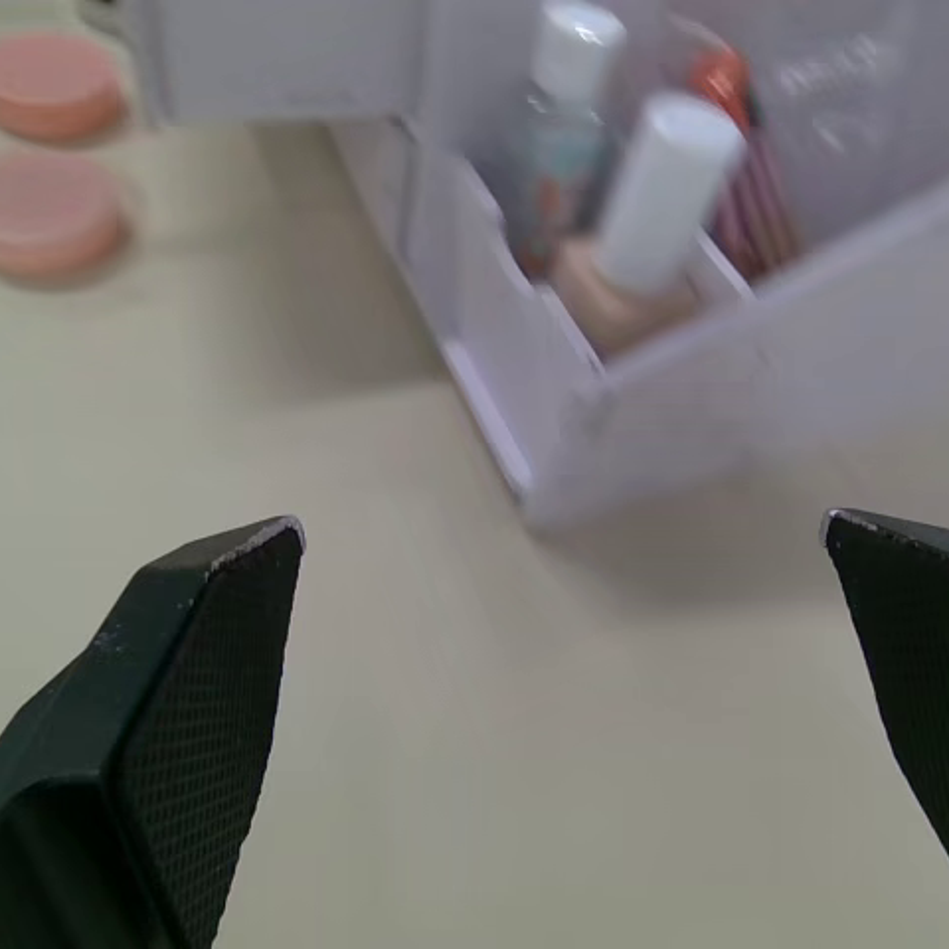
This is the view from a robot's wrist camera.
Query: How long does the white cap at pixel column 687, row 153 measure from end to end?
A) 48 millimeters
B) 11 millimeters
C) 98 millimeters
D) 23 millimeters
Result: A
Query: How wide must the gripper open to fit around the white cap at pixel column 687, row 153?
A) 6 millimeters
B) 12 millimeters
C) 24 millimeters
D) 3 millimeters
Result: C
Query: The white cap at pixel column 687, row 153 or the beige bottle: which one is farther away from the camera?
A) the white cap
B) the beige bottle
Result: B
